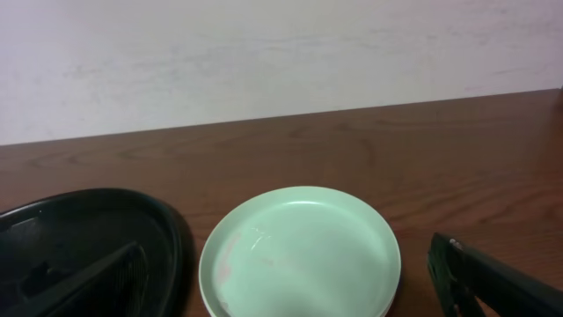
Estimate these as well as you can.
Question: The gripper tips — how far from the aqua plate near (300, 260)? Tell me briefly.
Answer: Around 20.5 centimeters, I'd say.

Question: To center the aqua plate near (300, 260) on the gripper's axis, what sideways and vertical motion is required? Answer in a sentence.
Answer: Move the gripper 2.1 centimeters to the right and 14.2 centimeters down.

